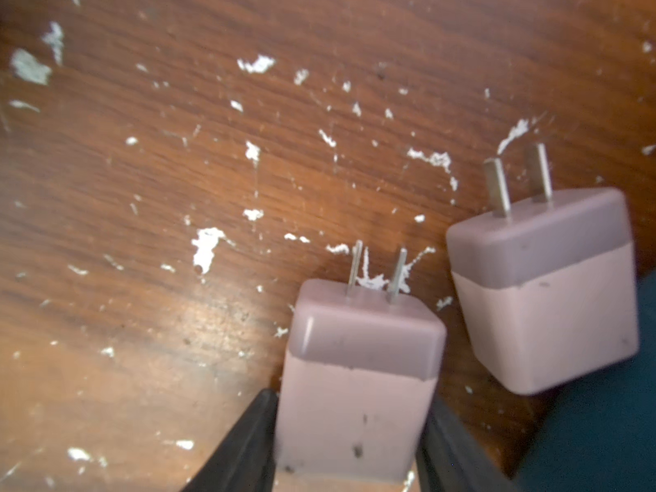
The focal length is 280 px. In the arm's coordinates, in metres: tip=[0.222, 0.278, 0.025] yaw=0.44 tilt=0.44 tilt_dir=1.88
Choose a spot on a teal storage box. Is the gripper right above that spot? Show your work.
Teal storage box: at (632, 383)
Where the gripper would land: (337, 405)
Error right in the picture ≈ 0.081 m
Error up in the picture ≈ 0.016 m
Picture right, in the arm's axes = (cos(yaw), sin(yaw)) = (cos(0.44), sin(0.44)) = (0.905, 0.426)
Picture up, in the arm's axes = (-sin(yaw), cos(yaw)) = (-0.426, 0.905)
Move = error right × picture right + error up × picture up = 0.081 × (0.905, 0.426) + 0.016 × (-0.426, 0.905) = (0.066, 0.049) m
Target = tip + move = (0.222, 0.278) + (0.066, 0.049) = (0.288, 0.327) m
Length of the move = √(0.066² + 0.049²) = 0.082 m
Lined up (within 0.02 m)? 0.082 ≥ 0.02, so no
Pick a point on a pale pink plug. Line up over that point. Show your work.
Pale pink plug: at (359, 383)
Where the gripper would land: (337, 405)
Error right in the picture ≈ 0.005 m
Error up in the picture ≈ 0.016 m
Picture right, in the arm's axes = (cos(yaw), sin(yaw)) = (cos(0.44), sin(0.44)) = (0.905, 0.426)
Picture up, in the arm's axes = (-sin(yaw), cos(yaw)) = (-0.426, 0.905)
Move = error right × picture right + error up × picture up = 0.005 × (0.905, 0.426) + 0.016 × (-0.426, 0.905) = (-0.002, 0.017) m
Target = tip + move = (0.222, 0.278) + (-0.002, 0.017) = (0.220, 0.295) m
Length of the move = √((-0.002)² + 0.017²) = 0.017 m
Lined up already (within 0.02 m)? 0.017 < 0.02, so yes
